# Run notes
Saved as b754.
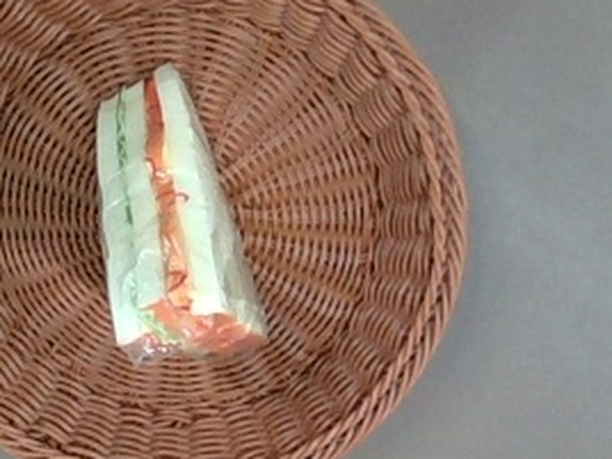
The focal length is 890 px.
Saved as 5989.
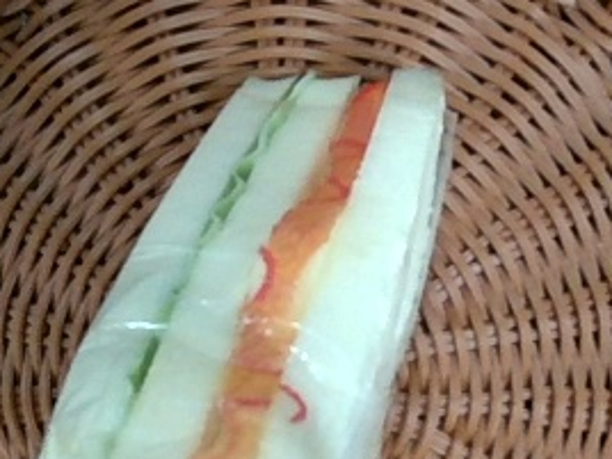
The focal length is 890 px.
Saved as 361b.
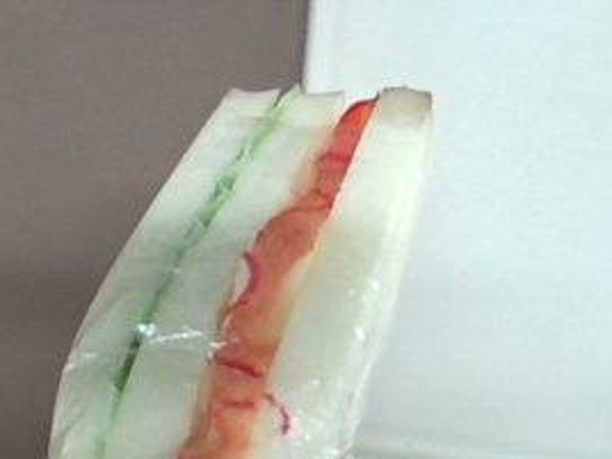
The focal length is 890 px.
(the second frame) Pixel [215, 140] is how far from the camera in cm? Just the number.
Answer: 18.9
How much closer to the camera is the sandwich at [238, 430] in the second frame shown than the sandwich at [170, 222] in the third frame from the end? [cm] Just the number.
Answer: 25.7
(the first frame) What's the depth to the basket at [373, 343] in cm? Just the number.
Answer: 46.7
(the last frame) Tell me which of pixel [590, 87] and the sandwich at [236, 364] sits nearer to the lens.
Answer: sandwich at [236, 364]
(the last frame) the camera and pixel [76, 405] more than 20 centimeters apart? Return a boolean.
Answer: False
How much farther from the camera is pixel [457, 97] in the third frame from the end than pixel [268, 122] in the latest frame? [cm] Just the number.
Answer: 29.1
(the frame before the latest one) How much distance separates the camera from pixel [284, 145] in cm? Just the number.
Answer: 18.0
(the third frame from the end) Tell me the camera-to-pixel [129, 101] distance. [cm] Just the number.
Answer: 44.9
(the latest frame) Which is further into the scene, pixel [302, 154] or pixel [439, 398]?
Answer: pixel [439, 398]
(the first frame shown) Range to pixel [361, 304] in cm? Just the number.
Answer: 48.4
